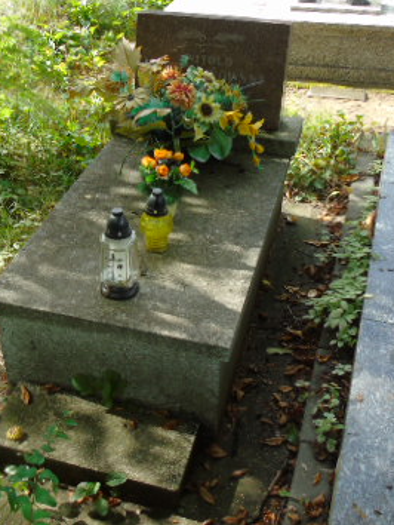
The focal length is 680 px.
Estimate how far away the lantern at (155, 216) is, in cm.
196.3
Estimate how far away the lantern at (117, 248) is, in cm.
191.8
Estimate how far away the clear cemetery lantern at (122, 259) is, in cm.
191.8
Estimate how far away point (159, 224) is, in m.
1.917
